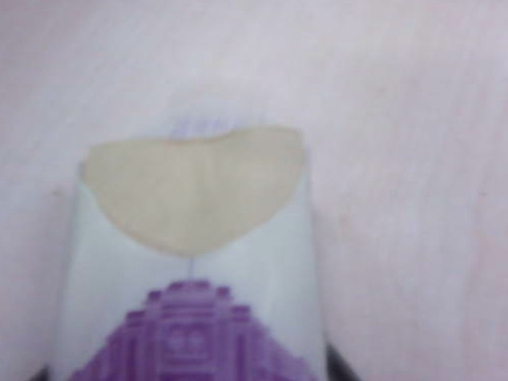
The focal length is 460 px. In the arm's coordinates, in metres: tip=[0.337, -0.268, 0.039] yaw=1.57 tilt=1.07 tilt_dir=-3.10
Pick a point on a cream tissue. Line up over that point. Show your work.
Cream tissue: pixel (191, 188)
Spot straight below the gripper: (200, 357)
Offset right in the image ≈ -0.001 m
Offset up in the image ≈ 0.029 m
Image right, in the arm's axes = (cos(yaw), sin(yaw)) = (cos(1.57), sin(1.57)) = (0.001, 1.000)
Image up, in the arm's axes = (-sin(yaw), cos(yaw)) = (-1.000, 0.001)
Move = offset right × image right + offset up × image up = -0.001 × (0.001, 1.000) + 0.029 × (-1.000, 0.001) = (-0.029, -0.001) m
New position = tip + move = (0.337, -0.268) + (-0.029, -0.001) = (0.308, -0.269) m
Length of the move = √((-0.029)² + (-0.001)²) = 0.029 m
Lined up already (within 0.02 m)? 0.029 ≥ 0.02, so no
